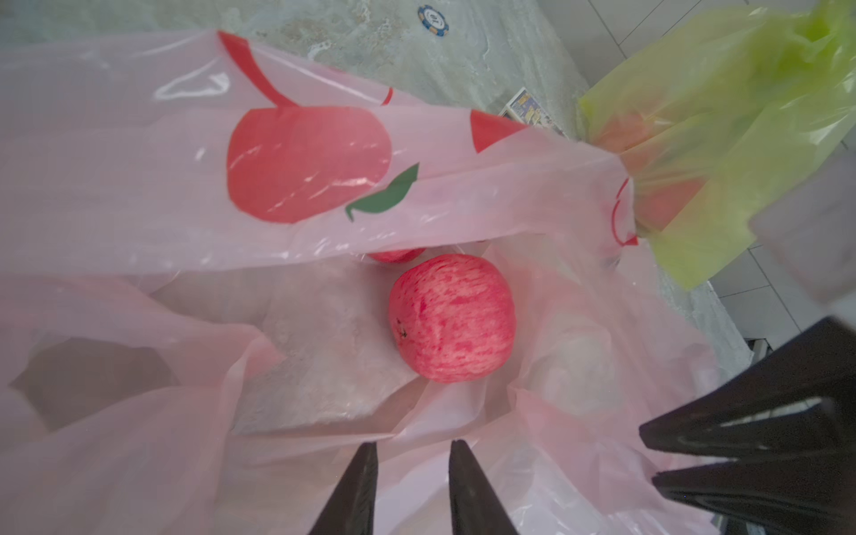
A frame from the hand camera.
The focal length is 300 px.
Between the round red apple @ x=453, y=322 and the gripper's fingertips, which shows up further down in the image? The gripper's fingertips
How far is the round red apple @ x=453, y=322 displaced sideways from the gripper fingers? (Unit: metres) 0.021 m right
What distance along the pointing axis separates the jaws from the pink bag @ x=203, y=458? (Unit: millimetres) 27 mm
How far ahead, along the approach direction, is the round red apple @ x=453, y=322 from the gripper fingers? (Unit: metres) 0.079 m
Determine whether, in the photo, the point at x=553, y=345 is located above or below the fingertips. Above
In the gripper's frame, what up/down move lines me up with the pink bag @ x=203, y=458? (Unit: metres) 0.045 m down
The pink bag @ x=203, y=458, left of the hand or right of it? Left
